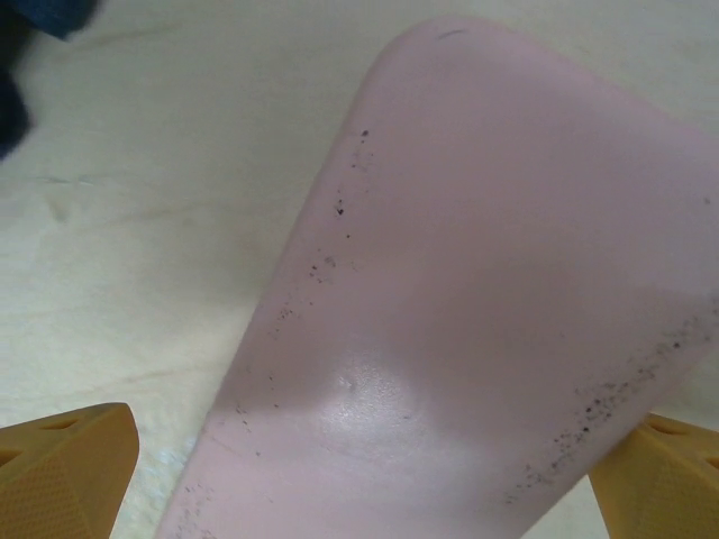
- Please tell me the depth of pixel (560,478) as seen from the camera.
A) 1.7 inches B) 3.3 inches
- B
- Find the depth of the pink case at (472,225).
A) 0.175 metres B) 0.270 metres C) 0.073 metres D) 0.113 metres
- C
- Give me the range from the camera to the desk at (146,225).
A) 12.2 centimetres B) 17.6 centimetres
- A
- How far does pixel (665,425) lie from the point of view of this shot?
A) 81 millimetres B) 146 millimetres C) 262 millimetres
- A
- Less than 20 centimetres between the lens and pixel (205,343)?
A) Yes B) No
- A
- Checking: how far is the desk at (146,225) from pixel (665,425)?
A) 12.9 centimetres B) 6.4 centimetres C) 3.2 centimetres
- A
